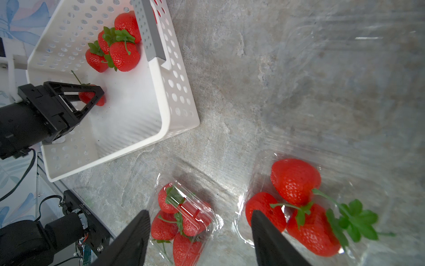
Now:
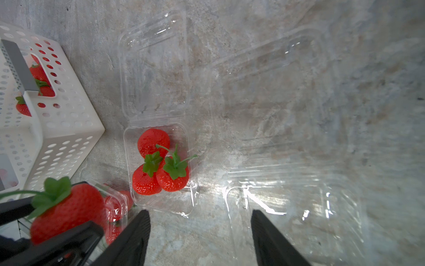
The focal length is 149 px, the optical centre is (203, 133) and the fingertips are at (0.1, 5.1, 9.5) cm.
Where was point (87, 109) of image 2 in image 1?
[188, 93]
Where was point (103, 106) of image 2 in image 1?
[206, 95]
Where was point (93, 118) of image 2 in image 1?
[192, 106]
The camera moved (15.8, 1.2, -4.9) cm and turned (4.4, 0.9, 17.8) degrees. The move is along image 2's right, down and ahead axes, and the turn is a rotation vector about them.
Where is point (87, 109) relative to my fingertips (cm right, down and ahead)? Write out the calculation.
Match in image 1: (188, 93)
Lens distortion: small
Corrected for the turn = (188, 93) rotated by (-4.4, -0.9, -17.8) degrees = (176, 112)
Parallax in x = 176 - 87 = 89 px
Pixels from centre = 176 - 203 = -27 px
Depth = (focal length * move right - pixels from centre * move ahead) / parallax = (149 * 15.8 - (-27) * (-4.9)) / 89 = (2354.2 - 132.3) / 89 = 2221.9 / 89 = 25.0 cm
Right of the camera: about -19.4 cm
Down from the camera: about -3.6 cm
Offset = (right, down, depth) - fingertips = (-19.4, -3.6, 25.0) - (0.1, 5.1, 9.5) = (-19.5, -8.7, 15.5) cm
Between the fingers? no
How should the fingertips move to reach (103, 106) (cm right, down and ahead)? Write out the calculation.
Match in image 1: (206, 95)
Lens distortion: small
Corrected for the turn = (206, 95) rotated by (-4.4, -0.9, -17.8) degrees = (194, 108)
Parallax in x = 194 - 103 = 91 px
Pixels from centre = 194 - 203 = -9 px
Depth = (focal length * move right - pixels from centre * move ahead) / parallax = (149 * 15.8 - (-9) * (-4.9)) / 91 = (2354.2 - 44.1) / 91 = 2310.1 / 91 = 25.4 cm
Right of the camera: about -16.9 cm
Down from the camera: about -4.2 cm
Offset = (right, down, depth) - fingertips = (-16.9, -4.2, 25.4) - (0.1, 5.1, 9.5) = (-17.0, -9.3, 15.9) cm
Between the fingers? no
